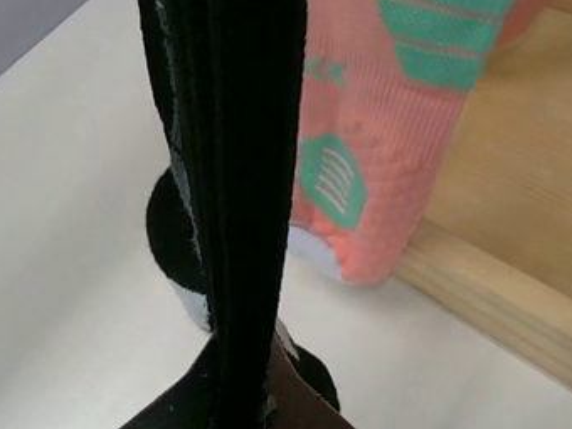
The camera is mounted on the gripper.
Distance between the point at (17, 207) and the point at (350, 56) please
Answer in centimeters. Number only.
33.5
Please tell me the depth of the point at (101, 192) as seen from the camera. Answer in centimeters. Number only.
46.8
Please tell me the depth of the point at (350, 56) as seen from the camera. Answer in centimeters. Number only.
23.7
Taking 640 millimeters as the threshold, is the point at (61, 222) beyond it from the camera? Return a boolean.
False
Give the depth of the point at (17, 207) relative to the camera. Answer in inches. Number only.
19.0
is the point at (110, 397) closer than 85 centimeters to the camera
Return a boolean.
True
